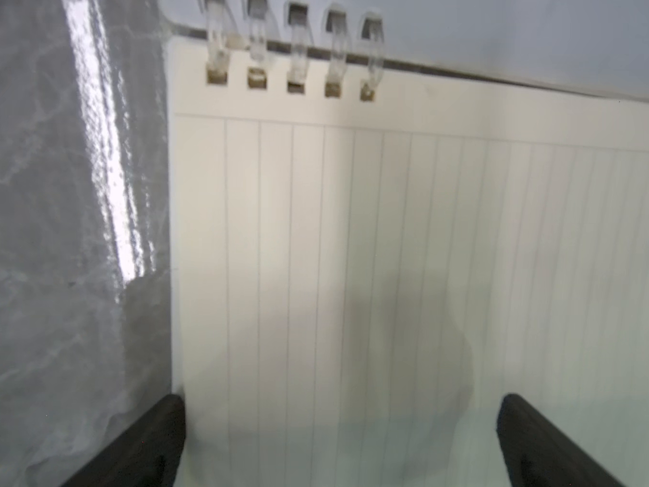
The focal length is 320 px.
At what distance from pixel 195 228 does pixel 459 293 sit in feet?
0.27

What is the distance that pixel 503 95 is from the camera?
0.301 ft

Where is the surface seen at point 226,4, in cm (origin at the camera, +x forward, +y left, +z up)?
(7.9, 2.4, 5.5)

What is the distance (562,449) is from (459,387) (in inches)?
1.79

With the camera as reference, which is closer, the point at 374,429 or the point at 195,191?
the point at 195,191

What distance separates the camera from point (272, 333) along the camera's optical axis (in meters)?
0.10

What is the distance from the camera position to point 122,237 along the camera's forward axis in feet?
0.29

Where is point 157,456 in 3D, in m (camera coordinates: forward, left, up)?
(0.087, 0.042, -0.051)

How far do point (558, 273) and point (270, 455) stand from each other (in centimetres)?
11.3

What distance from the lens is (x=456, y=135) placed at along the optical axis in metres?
0.09

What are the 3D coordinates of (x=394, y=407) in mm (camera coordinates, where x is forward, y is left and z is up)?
(112, -24, -52)

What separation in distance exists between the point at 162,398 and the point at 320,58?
102 millimetres

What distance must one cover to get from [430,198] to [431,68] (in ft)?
0.11

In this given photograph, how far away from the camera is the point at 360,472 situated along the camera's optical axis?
0.12 metres

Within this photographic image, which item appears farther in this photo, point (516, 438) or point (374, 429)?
point (374, 429)

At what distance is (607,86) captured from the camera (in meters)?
0.10

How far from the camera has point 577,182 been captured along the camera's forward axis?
0.335 feet

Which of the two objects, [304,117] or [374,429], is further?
[374,429]

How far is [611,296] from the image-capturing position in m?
0.11

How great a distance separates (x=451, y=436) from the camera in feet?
0.40

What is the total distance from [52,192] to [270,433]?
0.288ft
